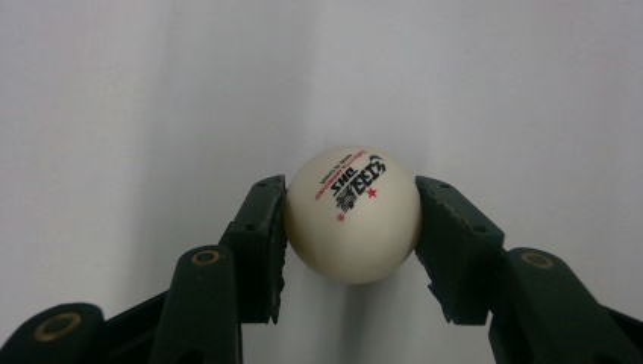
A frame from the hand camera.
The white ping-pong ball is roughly 1.3 inches across.
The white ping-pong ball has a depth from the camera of 2.8 inches.
